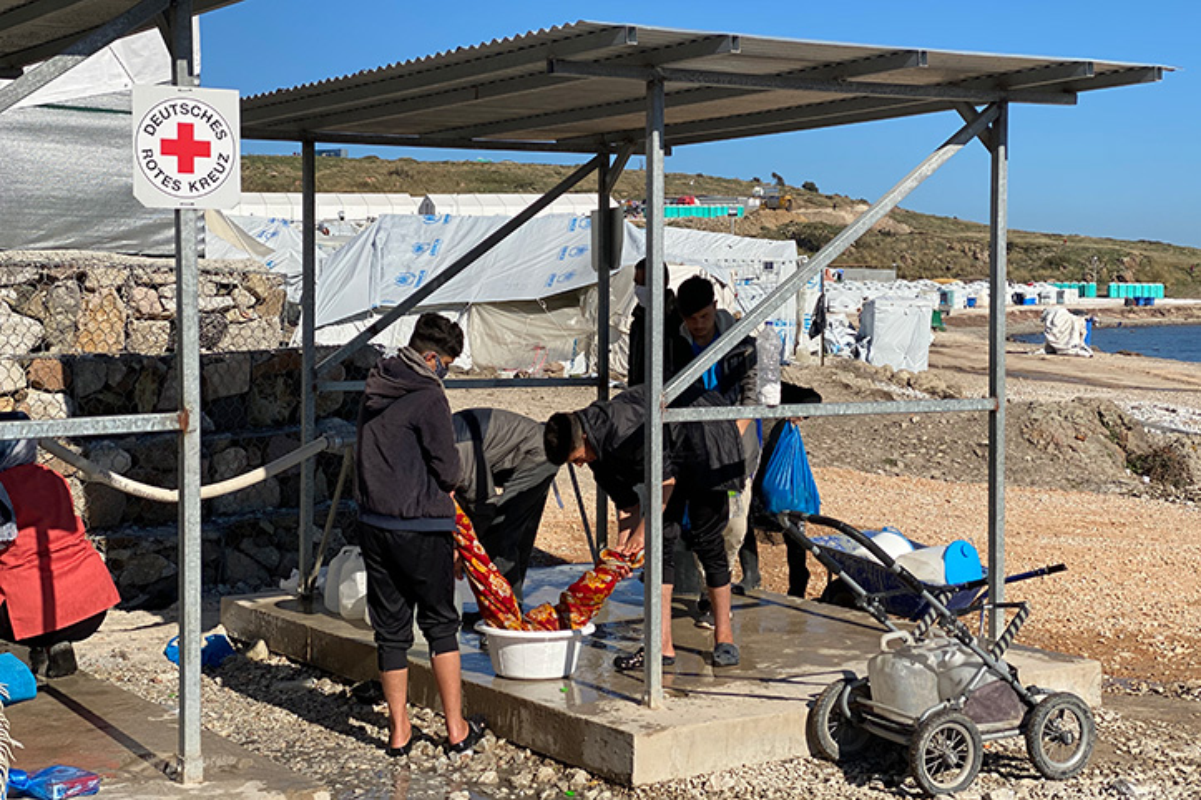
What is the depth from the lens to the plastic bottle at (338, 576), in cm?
818.8
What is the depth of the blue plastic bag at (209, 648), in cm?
830.5
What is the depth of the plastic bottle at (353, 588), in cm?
799.2
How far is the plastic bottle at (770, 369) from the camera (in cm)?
722.3
